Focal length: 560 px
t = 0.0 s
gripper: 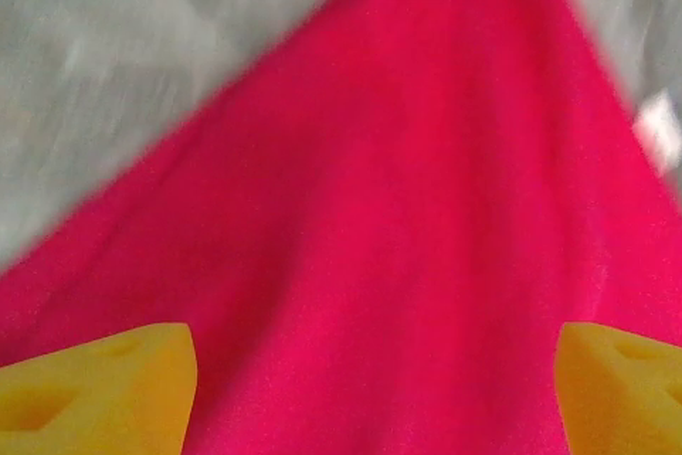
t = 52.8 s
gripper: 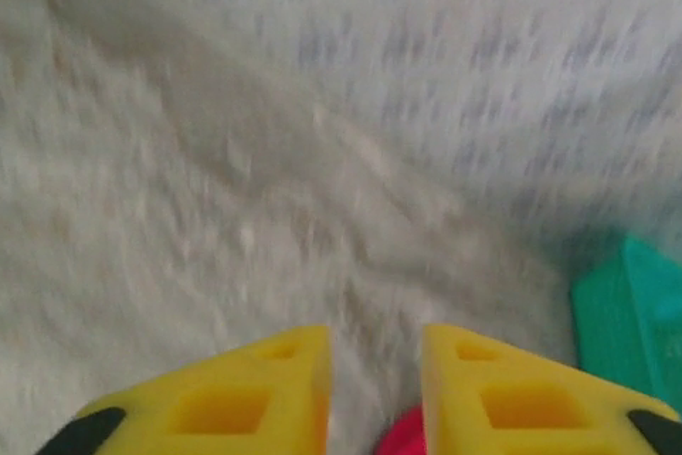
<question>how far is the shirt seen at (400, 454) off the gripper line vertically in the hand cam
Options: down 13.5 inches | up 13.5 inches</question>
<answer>down 13.5 inches</answer>
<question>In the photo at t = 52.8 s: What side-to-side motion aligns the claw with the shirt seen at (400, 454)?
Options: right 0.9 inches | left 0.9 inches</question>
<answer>right 0.9 inches</answer>
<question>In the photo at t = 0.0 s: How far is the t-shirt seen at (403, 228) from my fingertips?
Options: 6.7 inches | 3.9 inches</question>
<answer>3.9 inches</answer>
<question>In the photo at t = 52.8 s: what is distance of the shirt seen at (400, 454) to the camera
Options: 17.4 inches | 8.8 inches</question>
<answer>17.4 inches</answer>
